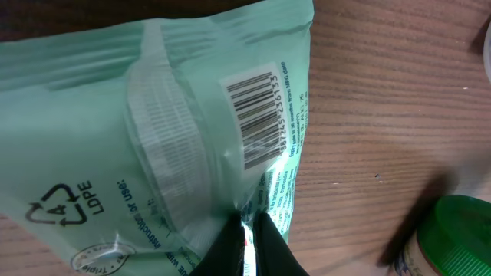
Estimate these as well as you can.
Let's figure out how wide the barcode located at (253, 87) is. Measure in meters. 0.016m
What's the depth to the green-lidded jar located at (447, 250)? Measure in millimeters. 139mm
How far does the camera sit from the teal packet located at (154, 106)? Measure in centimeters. 6.8cm
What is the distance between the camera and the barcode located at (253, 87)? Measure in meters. 0.074m
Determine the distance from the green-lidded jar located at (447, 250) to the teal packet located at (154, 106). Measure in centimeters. 17.1cm
